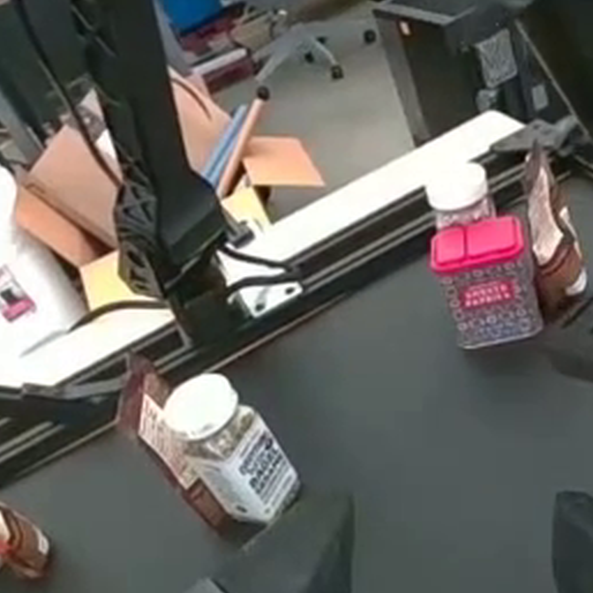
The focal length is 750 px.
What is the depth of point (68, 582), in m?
0.536
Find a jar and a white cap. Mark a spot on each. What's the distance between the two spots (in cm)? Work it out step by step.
Jar: pixel (234, 453), depth ≈ 46.5 cm
White cap: pixel (204, 402), depth ≈ 45.8 cm
Difference in the image plane ≈ 3.6 cm
Depth difference = 46.5 - 45.8 = 0.7 cm
Total distance = √(difference in the image plane² + depth difference²) = √(3.6² + 0.7²) = 3.7 cm
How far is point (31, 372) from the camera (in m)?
0.738
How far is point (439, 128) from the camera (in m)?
2.477
